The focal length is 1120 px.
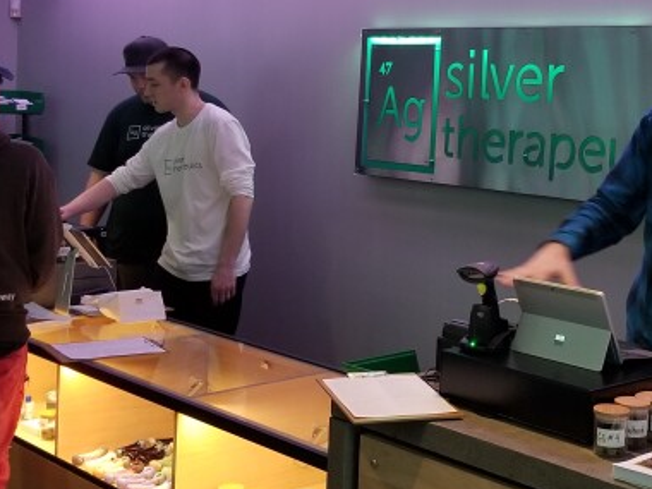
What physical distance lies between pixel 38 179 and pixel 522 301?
1778mm

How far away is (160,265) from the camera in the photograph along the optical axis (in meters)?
5.33

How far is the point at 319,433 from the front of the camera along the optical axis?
3033mm

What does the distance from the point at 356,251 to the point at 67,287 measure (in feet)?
7.12

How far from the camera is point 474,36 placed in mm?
5437

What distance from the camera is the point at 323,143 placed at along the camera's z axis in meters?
6.60

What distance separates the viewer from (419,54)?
576cm

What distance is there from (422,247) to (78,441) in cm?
252

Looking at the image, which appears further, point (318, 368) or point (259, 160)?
point (259, 160)

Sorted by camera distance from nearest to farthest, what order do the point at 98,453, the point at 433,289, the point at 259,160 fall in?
the point at 98,453 → the point at 433,289 → the point at 259,160

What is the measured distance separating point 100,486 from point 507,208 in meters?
2.52

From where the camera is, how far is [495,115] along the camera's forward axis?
534 cm

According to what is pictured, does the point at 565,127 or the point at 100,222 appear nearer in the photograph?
the point at 565,127

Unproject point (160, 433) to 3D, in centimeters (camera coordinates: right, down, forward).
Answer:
(-52, 60, 376)

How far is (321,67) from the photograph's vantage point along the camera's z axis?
657cm

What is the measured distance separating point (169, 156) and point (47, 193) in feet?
5.25

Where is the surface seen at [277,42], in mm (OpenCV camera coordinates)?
(-298, -1250, 6901)

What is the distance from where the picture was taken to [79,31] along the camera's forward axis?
9.15 meters

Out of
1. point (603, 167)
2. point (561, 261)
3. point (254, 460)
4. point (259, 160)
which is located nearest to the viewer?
point (561, 261)

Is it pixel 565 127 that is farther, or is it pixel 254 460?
pixel 565 127

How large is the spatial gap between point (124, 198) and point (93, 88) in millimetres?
3442

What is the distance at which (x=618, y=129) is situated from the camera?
186 inches

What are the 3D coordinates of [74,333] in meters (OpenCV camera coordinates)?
(-0.89, 0.31, 4.20)
